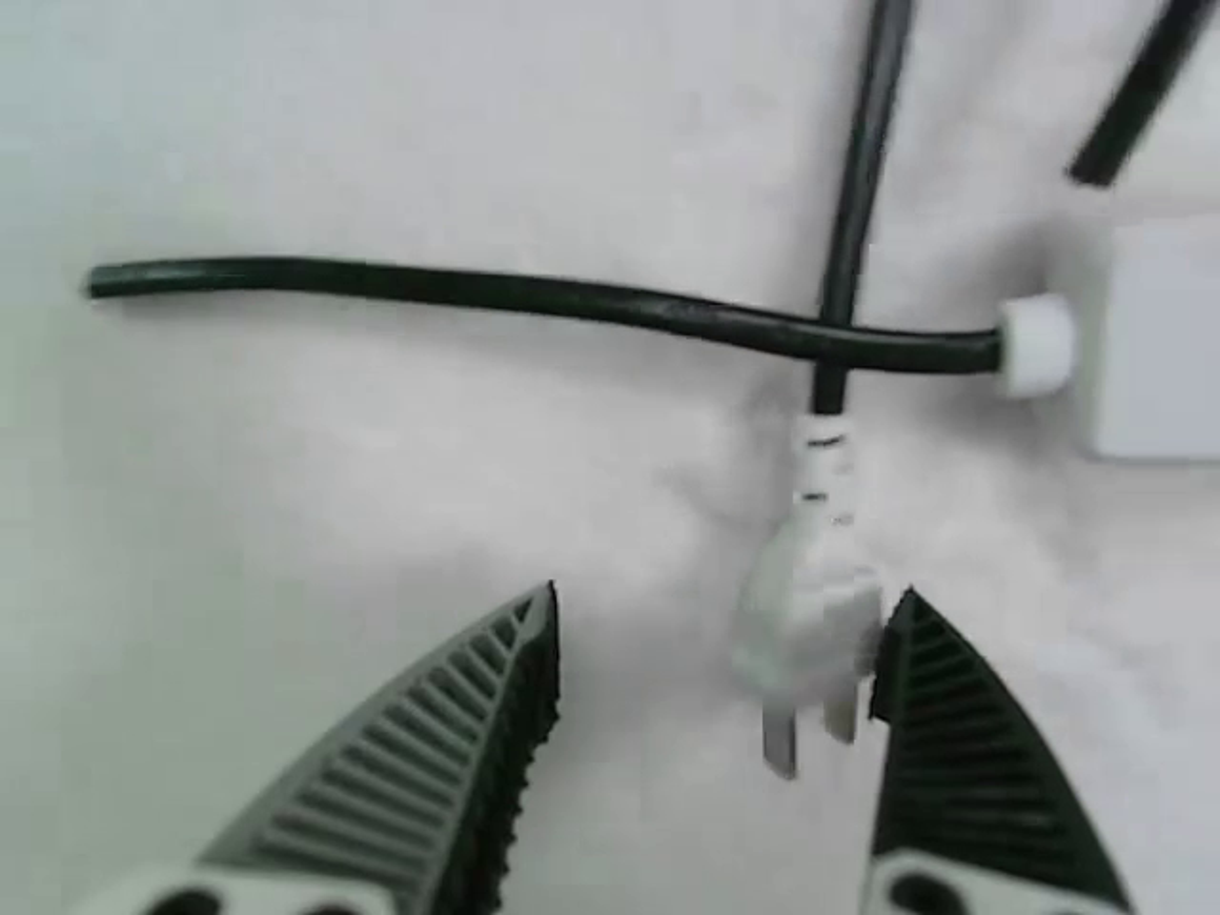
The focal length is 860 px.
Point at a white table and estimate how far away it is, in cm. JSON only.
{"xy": [284, 496], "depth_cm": 15.9}
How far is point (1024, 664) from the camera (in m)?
0.149
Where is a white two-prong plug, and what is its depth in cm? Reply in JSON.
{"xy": [811, 620], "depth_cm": 12.9}
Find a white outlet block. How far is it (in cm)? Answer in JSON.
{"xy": [1163, 342], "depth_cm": 10.7}
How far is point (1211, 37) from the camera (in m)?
0.114
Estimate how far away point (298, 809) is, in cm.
8.7
